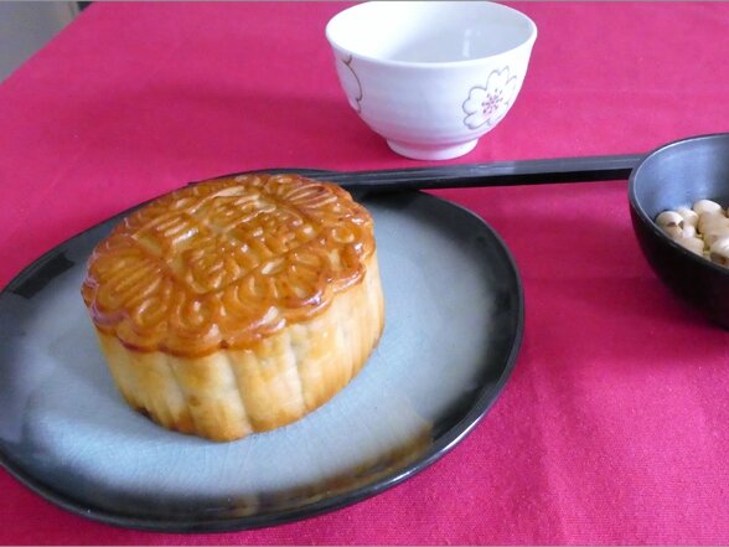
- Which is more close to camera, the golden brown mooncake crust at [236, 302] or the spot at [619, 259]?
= golden brown mooncake crust at [236, 302]
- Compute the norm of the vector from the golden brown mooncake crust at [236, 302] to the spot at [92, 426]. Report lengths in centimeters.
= 5.7
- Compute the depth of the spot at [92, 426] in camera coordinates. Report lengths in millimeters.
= 240
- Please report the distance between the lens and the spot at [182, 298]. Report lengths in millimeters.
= 232
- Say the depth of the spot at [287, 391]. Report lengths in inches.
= 9.4
